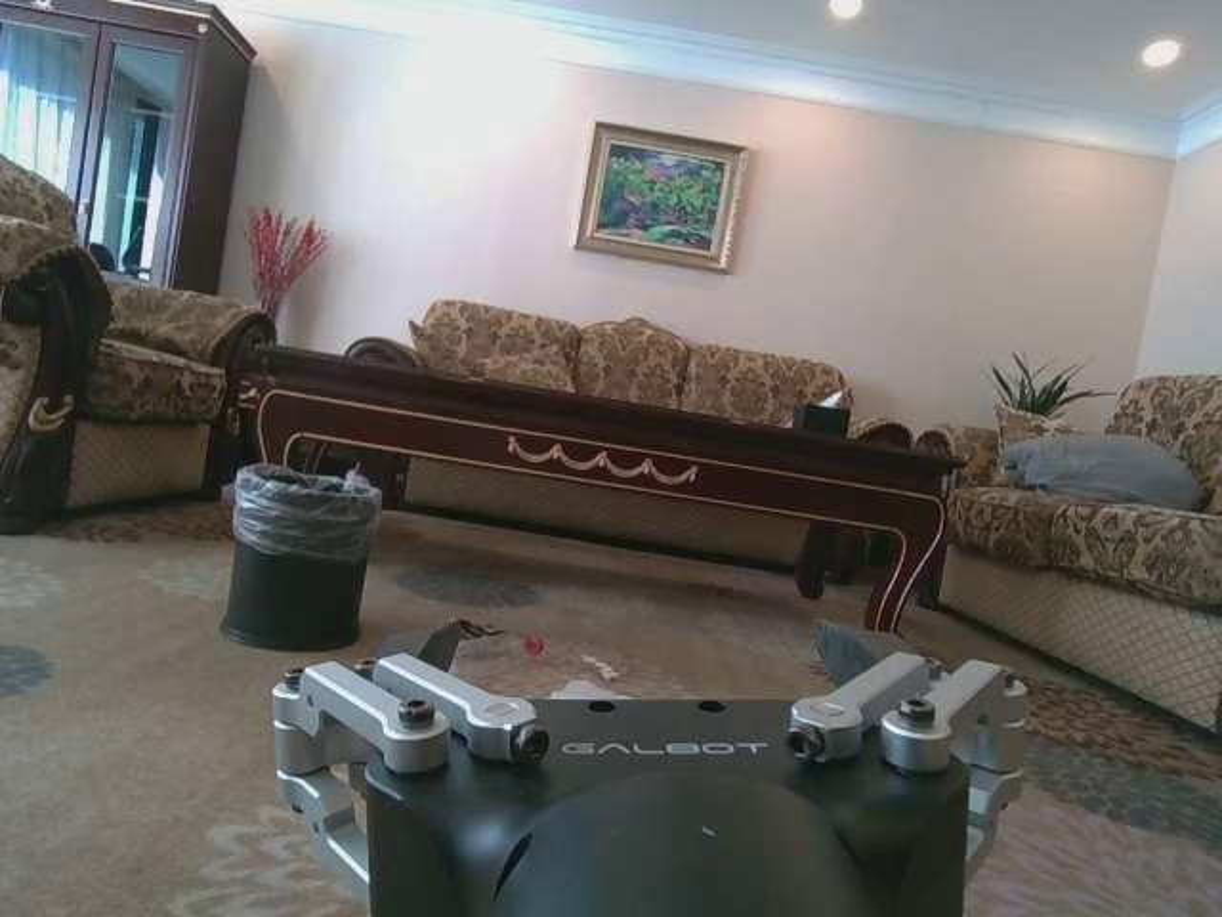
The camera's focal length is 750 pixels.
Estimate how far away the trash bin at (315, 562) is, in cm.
117.1
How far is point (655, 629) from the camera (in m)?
1.726
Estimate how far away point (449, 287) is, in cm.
385.5
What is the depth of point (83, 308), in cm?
169.0
